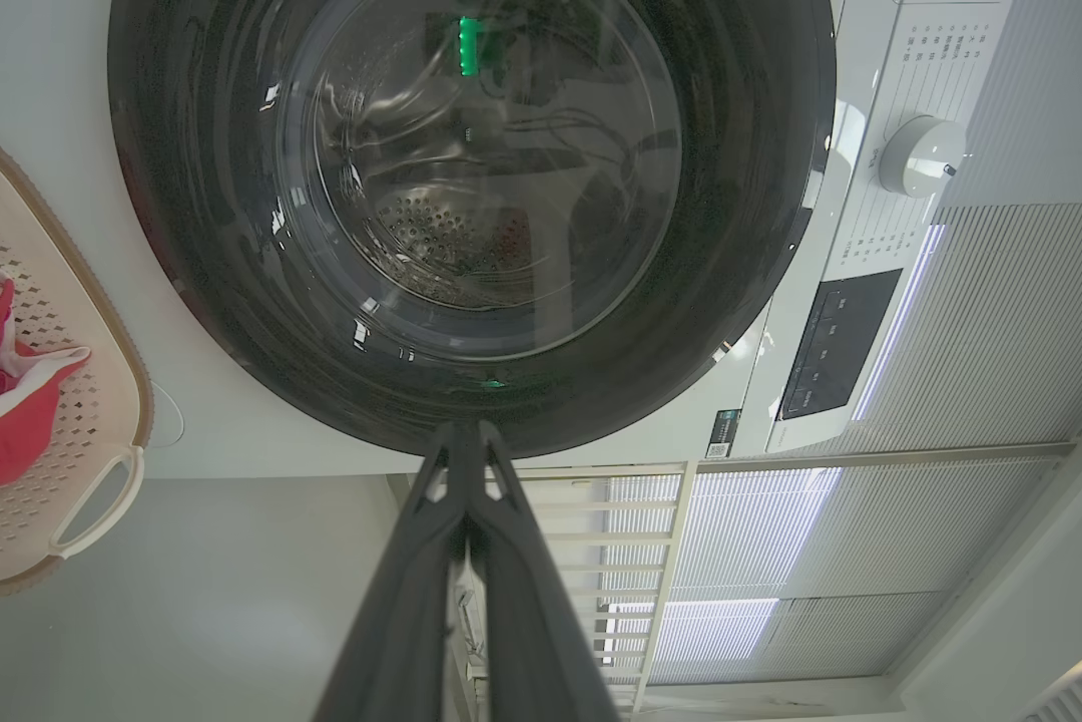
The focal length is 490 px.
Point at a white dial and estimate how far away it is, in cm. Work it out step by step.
Pixel: (924, 151)
Edge pixels: (910, 195), (933, 117)
Size in pixels = √((933 - 910)² + (195 - 117)²) = 81 px
Real size ≈ 5.5 cm
Distance from the camera = focal length · real size / size in pixels = 490 · 5.5 / 81 = 33.3 cm
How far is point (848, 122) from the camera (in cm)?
33.5
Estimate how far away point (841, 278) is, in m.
0.39
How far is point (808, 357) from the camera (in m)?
0.44
